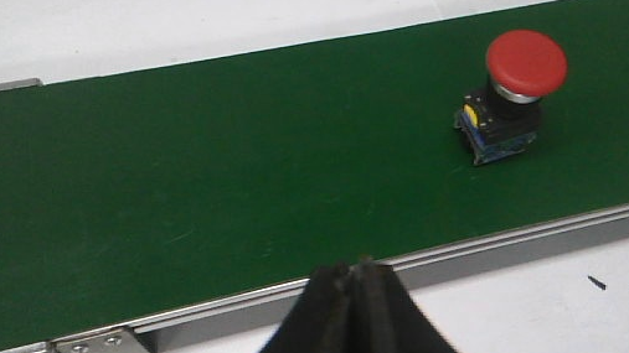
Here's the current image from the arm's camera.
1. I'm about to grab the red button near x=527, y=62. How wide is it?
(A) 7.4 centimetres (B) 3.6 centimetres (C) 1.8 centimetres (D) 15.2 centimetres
(B) 3.6 centimetres
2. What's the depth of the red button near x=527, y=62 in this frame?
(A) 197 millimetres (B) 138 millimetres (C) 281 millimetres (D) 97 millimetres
(C) 281 millimetres
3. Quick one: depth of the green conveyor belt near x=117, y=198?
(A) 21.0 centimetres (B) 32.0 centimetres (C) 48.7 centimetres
(B) 32.0 centimetres
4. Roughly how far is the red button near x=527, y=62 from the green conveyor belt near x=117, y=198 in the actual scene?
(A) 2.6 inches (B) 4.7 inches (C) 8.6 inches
(C) 8.6 inches
